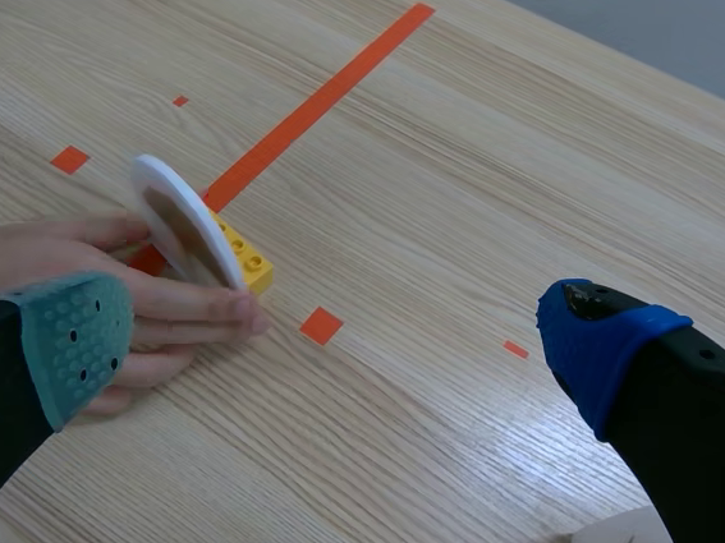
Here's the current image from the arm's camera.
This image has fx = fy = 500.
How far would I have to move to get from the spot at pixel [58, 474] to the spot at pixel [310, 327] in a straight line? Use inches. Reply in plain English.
It's about 5.9 inches.
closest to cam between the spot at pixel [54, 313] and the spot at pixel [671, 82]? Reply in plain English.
The spot at pixel [54, 313] is closer to the camera.
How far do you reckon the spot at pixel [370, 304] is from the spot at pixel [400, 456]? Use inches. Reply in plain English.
Somewhere around 3.7 inches.
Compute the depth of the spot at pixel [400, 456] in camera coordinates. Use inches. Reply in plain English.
It's 10.7 inches away.
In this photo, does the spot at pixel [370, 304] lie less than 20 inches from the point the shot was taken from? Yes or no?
Yes.
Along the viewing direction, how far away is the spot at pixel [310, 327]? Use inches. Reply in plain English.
I'd say 12.0 inches.
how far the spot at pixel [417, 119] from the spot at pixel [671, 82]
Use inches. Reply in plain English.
Roughly 9.8 inches.
